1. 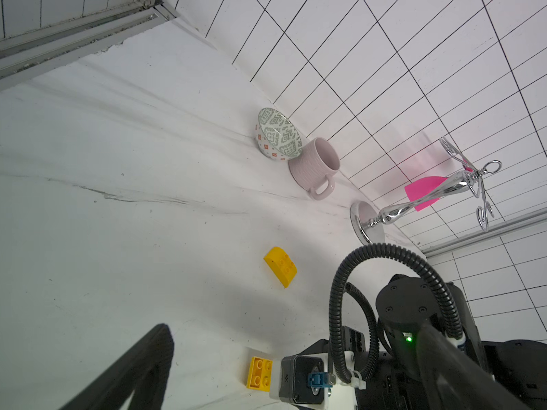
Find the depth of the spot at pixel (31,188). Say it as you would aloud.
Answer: Twenty-six centimetres.
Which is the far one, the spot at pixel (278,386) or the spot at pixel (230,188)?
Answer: The spot at pixel (230,188).
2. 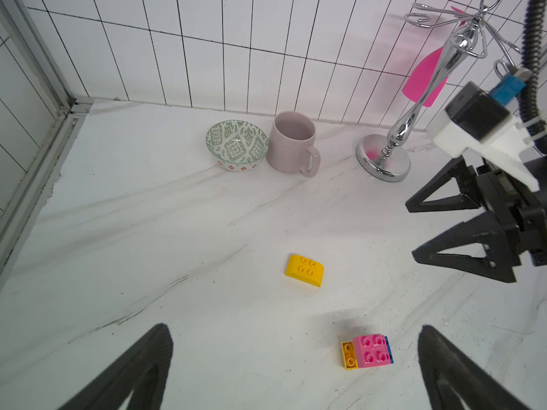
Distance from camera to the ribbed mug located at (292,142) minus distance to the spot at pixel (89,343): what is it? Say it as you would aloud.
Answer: Fourteen centimetres.
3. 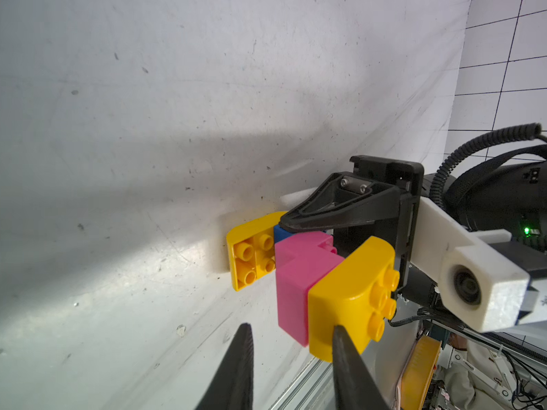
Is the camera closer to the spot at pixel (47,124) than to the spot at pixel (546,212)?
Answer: Yes.
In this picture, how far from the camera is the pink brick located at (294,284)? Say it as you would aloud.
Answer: Ten centimetres.
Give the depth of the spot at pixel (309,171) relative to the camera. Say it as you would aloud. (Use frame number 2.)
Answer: Forty-seven centimetres.
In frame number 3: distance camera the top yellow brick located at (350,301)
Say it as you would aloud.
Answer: Nine centimetres.
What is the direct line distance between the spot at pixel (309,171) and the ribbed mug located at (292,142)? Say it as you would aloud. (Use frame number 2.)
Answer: Seven centimetres.
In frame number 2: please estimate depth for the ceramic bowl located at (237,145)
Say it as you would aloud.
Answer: Fifty centimetres.
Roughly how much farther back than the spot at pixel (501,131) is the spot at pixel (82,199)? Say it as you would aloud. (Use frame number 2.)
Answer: Twenty-five centimetres.
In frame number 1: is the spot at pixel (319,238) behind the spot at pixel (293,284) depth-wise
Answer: Yes.
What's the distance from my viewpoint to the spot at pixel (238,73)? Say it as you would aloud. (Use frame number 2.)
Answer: Fifty-five centimetres.
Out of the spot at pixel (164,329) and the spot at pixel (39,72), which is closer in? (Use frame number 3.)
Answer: The spot at pixel (39,72).
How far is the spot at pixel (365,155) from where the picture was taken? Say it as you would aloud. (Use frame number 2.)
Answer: Fifty-five centimetres.
